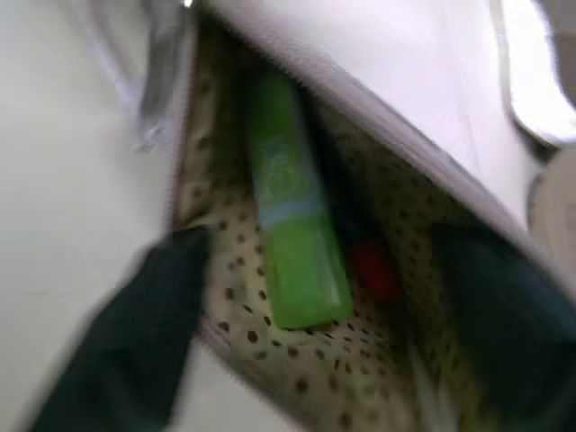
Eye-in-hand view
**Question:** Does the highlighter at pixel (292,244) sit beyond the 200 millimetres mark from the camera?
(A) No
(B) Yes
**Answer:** (A) No

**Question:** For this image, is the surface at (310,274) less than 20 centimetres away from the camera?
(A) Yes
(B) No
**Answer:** (A) Yes

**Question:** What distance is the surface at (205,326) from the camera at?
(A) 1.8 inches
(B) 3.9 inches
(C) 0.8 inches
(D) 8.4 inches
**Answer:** (B) 3.9 inches

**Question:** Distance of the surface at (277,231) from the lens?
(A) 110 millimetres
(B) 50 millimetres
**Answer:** (A) 110 millimetres

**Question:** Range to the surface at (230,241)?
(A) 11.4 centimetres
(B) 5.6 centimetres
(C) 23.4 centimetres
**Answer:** (A) 11.4 centimetres

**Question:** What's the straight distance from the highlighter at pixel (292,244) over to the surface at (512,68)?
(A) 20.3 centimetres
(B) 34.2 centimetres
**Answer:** (B) 34.2 centimetres

